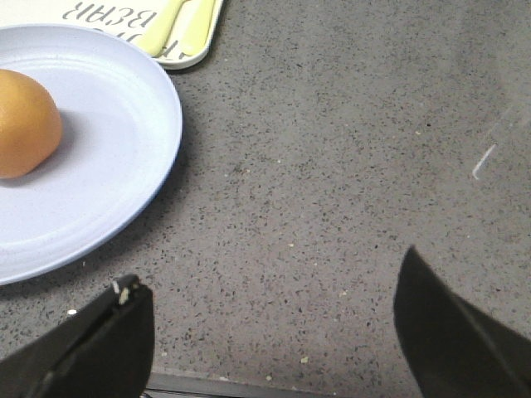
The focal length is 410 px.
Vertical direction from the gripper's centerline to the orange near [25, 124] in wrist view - Up
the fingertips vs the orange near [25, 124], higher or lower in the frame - Lower
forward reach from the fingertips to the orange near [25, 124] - 6.0 inches
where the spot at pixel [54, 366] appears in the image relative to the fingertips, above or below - Below
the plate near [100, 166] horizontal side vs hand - Left
